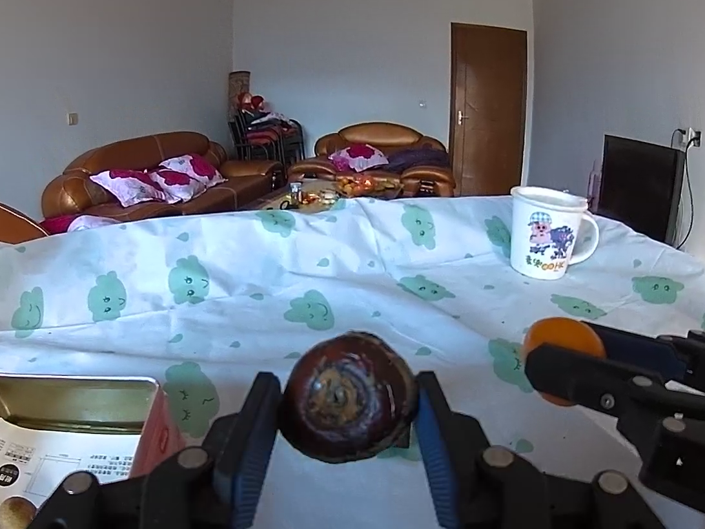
The dark brown round fruit located at 350,393 — how wide is it in reality?
(A) 19 millimetres
(B) 9 millimetres
(C) 39 millimetres
(D) 4 millimetres
Answer: C
From the camera's point of view, is the dark brown round fruit located at 350,393 or the white cartoon-printed mug farther away?
(A) the dark brown round fruit
(B) the white cartoon-printed mug
Answer: B
What distance separates the white cartoon-printed mug located at 555,233 from the dark brown round fruit located at 350,393?
(A) 180 millimetres
(B) 391 millimetres
Answer: B
